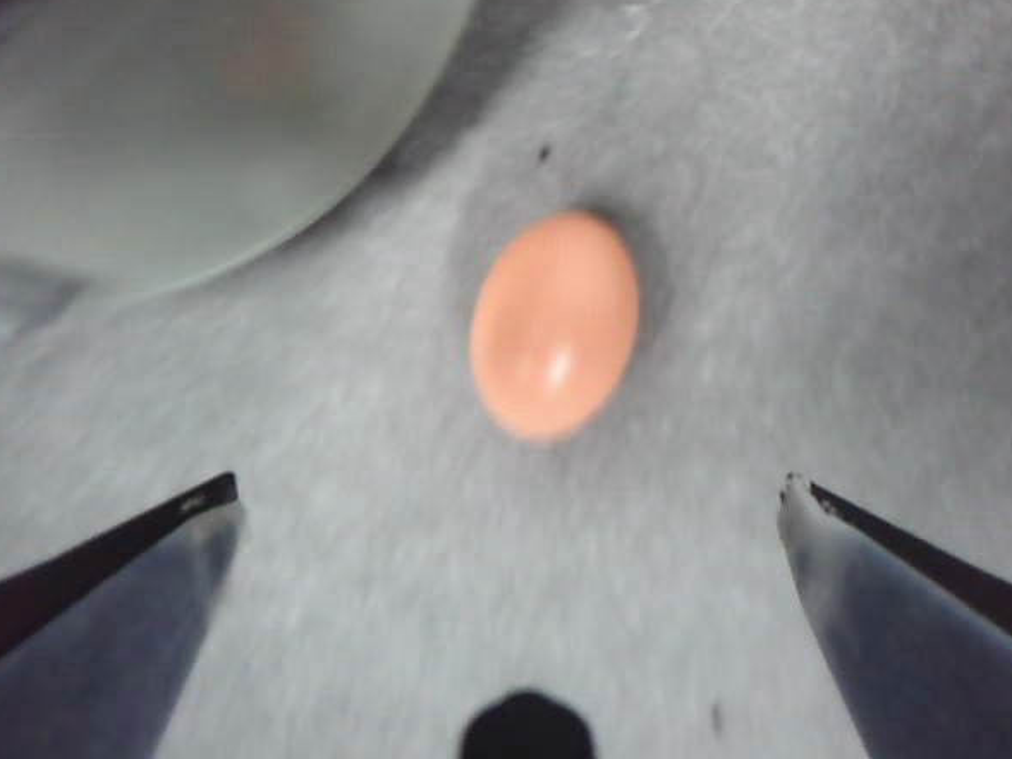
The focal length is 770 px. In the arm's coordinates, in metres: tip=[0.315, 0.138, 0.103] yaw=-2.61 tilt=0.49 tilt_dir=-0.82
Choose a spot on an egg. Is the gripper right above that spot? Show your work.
Egg: pixel (557, 308)
Going straight down, the gripper lands at: (548, 465)
Error right in the picture ≈ 0.004 m
Error up in the picture ≈ 0.042 m
Picture right, in the arm's axes = (cos(yaw), sin(yaw)) = (cos(-2.61), sin(-2.61)) = (-0.862, -0.507)
Picture up, in the arm's axes = (-sin(yaw), cos(yaw)) = (0.507, -0.862)
Move = error right × picture right + error up × picture up = 0.004 × (-0.862, -0.507) + 0.042 × (0.507, -0.862) = (0.018, -0.038) m
Target = tip + move = (0.315, 0.138) + (0.018, -0.038) = (0.333, 0.100) m
Length of the move = √(0.018² + (-0.038)²) = 0.042 m
Lined up (within 0.02 m)? 0.042 ≥ 0.02, so no
